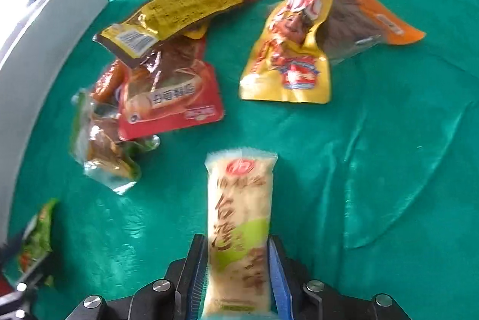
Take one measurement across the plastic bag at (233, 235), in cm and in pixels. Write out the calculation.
Actual size ≈ 3.0 cm
Edge pixels: (208, 235), (268, 235)
Size in the image = 268 - 208 = 60 px
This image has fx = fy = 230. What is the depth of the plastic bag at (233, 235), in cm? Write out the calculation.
Distance = focal length × actual size / size in the image = 230 × 3.0 / 60 = 11.5 cm
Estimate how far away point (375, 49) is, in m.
0.15
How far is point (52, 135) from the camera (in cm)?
22.3
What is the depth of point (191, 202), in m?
0.15
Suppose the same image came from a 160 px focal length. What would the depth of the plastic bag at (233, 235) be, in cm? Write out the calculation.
Distance = focal length × actual size / size in the image = 160 × 3.0 / 60 = 8.0 cm
